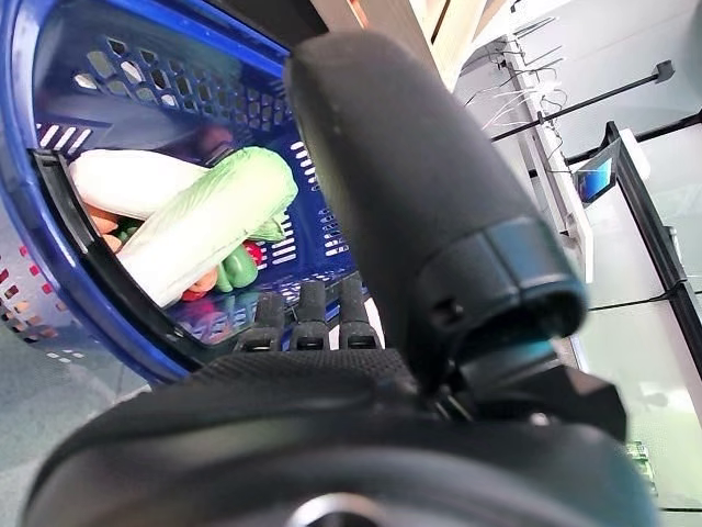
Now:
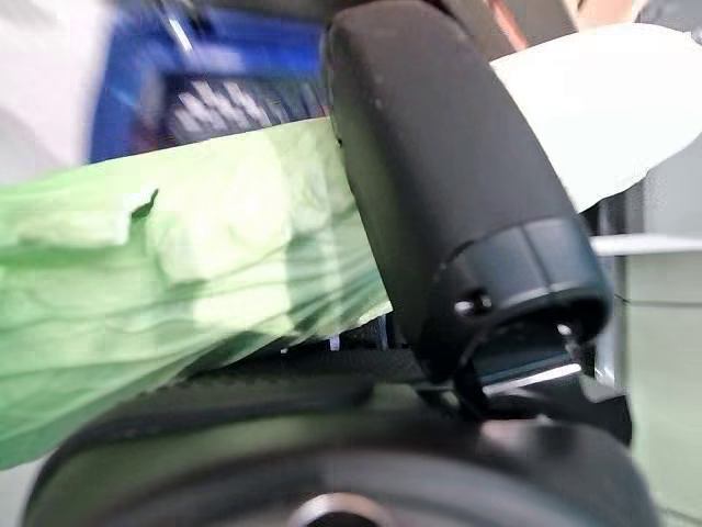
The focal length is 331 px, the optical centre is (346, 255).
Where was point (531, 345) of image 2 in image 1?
on the gripper
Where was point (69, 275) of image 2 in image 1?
out of view
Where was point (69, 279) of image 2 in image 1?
out of view
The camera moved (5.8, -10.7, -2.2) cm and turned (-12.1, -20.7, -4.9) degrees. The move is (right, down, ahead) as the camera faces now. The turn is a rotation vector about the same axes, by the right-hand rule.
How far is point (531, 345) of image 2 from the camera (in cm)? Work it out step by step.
Same point in image 1: it moves with the camera, so can't triangulate
Depth ≈ 5.7 cm
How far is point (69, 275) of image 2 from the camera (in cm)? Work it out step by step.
Same point in image 1: out of view, so can't triangulate
Depth ≈ 9.2 cm
